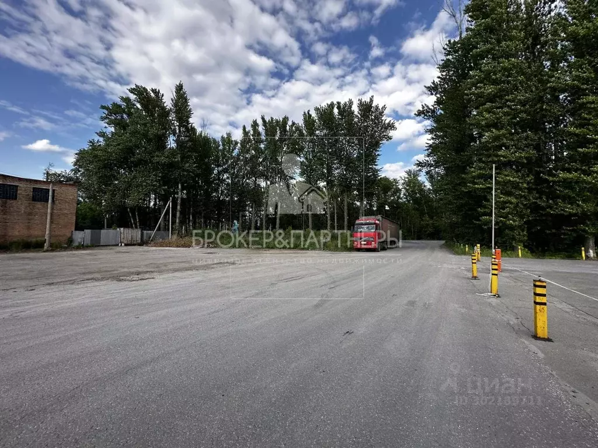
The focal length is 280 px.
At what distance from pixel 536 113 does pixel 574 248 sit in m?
9.99

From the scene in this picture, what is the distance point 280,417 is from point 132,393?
60.3 inches

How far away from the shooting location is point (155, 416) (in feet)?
8.12

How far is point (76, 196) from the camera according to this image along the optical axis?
88.0 ft

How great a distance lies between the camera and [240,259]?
1684cm

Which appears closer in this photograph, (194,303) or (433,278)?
(194,303)

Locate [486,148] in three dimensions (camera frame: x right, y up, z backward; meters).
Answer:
(13.70, 5.54, -20.84)

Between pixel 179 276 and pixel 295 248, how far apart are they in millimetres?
16772

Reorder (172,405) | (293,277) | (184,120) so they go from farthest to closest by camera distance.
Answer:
(184,120) > (293,277) > (172,405)

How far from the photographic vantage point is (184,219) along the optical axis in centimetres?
4588

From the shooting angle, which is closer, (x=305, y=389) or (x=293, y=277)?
(x=305, y=389)

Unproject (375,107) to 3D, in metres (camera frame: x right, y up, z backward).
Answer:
(8.87, 13.63, -33.16)

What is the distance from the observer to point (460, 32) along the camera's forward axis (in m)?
26.1

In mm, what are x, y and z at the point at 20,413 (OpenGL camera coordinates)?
(-2450, -1665, -2502)

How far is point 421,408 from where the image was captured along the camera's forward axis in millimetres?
2639

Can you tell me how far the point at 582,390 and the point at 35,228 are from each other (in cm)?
3286

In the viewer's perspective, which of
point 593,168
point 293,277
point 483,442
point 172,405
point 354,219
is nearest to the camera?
point 483,442

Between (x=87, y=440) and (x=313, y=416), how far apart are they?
5.80 ft

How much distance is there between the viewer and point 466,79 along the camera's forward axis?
80.8ft

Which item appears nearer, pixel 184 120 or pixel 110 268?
pixel 110 268

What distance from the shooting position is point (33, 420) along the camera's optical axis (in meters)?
2.40

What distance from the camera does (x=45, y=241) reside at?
22844 millimetres

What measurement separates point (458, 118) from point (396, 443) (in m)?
28.4
